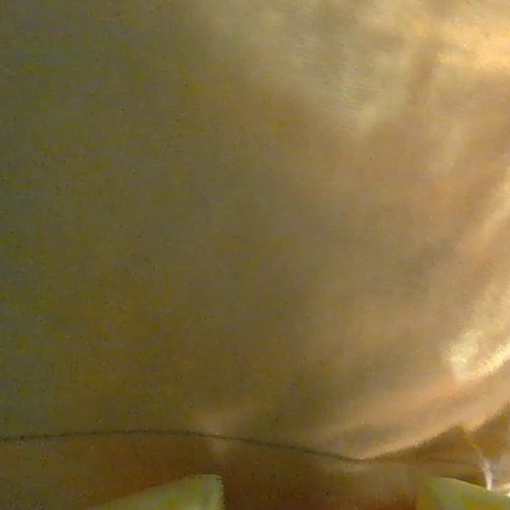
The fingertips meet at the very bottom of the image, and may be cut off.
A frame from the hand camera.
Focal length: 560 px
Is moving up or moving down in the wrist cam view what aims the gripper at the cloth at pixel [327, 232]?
up
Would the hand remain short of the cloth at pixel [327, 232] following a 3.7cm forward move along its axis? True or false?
false
